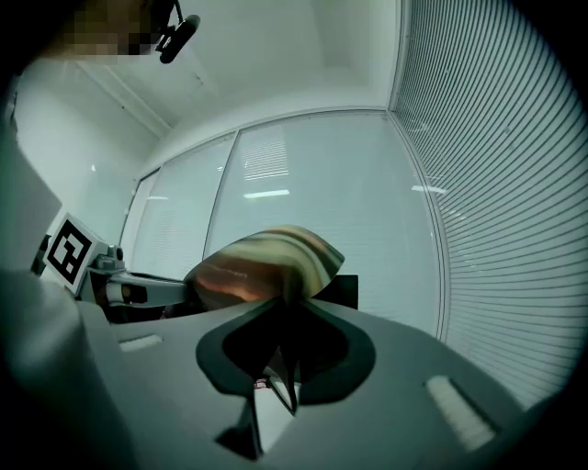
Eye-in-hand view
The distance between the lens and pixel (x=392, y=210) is fifty-three centimetres.
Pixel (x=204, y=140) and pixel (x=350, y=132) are one hundred thirty-three centimetres apart.
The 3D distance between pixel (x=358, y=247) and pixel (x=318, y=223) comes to twenty centimetres.
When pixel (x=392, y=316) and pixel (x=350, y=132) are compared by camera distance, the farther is pixel (x=350, y=132).
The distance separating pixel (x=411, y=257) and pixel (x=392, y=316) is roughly twenty-five centimetres.
